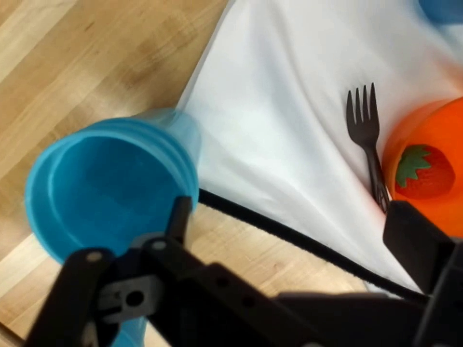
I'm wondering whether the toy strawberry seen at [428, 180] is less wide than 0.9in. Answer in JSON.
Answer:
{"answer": false}
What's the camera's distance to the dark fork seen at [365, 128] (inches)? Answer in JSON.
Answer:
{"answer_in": 11.6}
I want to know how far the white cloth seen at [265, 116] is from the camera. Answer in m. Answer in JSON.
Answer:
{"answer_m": 0.290}
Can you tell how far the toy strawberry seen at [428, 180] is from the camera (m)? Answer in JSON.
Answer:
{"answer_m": 0.271}
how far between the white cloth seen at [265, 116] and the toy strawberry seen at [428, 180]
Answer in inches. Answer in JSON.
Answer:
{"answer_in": 5.3}
